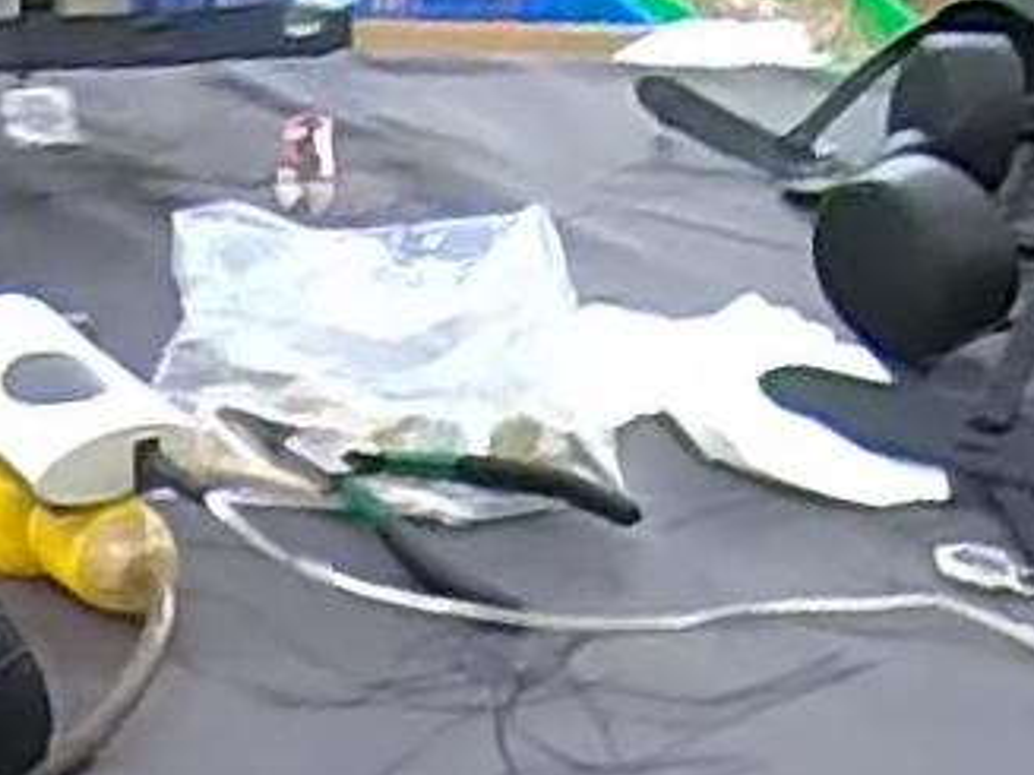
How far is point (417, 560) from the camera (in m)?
0.654
